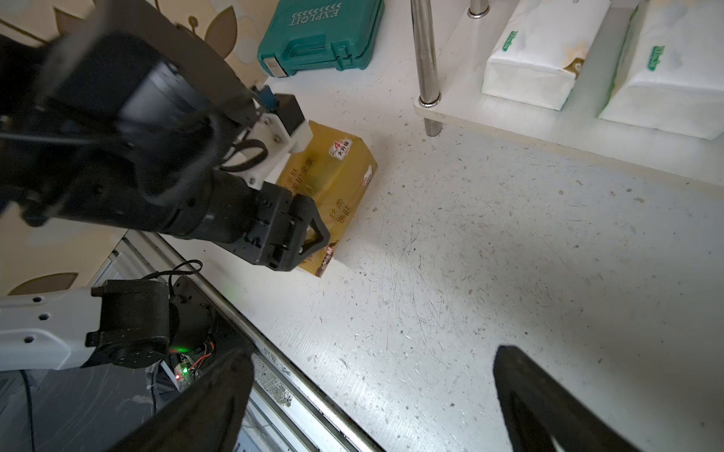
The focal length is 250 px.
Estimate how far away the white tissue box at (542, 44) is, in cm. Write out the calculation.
Real span ≈ 8.8 cm
Edge pixels: (505, 28), (582, 63)
Apparent span = sqrt((582 - 505)^2 + (63 - 28)^2) = 85 px
Depth = focal length * real span / apparent span = 250 * 8.8 / 85 = 25.9 cm
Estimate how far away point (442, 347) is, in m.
0.304
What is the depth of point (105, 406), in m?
0.384
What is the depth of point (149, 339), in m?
0.280
